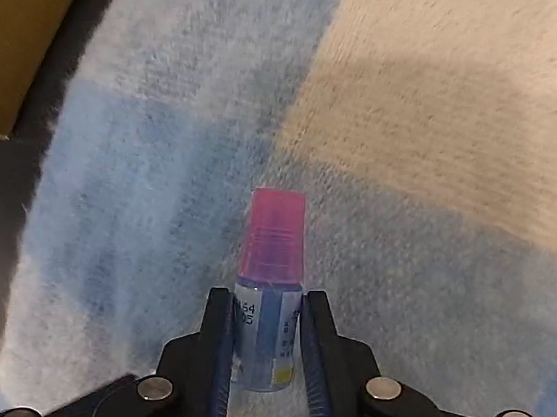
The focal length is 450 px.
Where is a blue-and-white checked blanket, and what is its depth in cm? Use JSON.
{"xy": [507, 3], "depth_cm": 13.2}
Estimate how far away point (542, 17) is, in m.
0.126
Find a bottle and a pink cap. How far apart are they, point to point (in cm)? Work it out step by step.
Bottle: at (269, 285), depth: about 11.1 cm
Pink cap: at (274, 245), depth: about 11.6 cm
Difference across the image: about 1.0 cm
Depth difference = 11.6 - 11.1 = 0.5 cm
Straight-line distance = sqrt(difference across the image^2 + depth difference^2) = sqrt(1.0^2 + 0.5^2) = 1.1 cm
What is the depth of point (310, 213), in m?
0.157
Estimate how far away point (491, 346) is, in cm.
12.5
